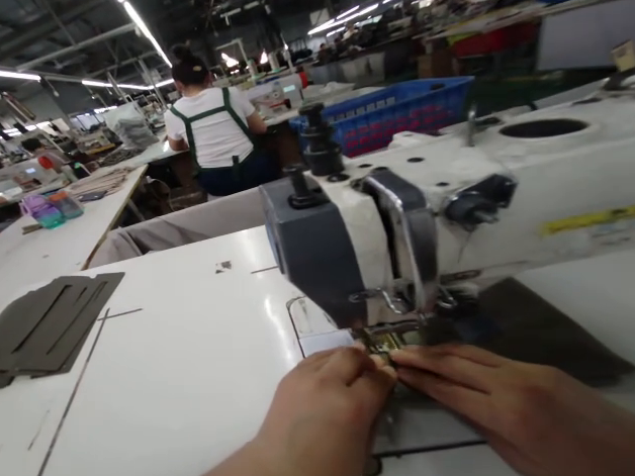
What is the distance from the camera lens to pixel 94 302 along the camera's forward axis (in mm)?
426

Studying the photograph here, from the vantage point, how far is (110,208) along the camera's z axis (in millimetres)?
1040

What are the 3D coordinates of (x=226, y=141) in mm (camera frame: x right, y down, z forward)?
(-386, -558, 1295)

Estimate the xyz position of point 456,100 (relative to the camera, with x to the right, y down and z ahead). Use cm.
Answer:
(56.1, -77.7, 151.5)

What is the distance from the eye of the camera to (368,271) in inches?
6.94

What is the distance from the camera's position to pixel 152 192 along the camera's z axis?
1.643 m

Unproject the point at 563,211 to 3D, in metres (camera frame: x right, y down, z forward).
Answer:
(0.102, -0.016, 0.173)

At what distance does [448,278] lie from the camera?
20.1cm

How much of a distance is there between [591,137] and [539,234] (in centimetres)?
5.7

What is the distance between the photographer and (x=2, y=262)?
0.800m

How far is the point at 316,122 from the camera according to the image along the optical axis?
1557mm

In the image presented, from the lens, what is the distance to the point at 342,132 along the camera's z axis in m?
1.306

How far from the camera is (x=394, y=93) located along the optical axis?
174.3 cm
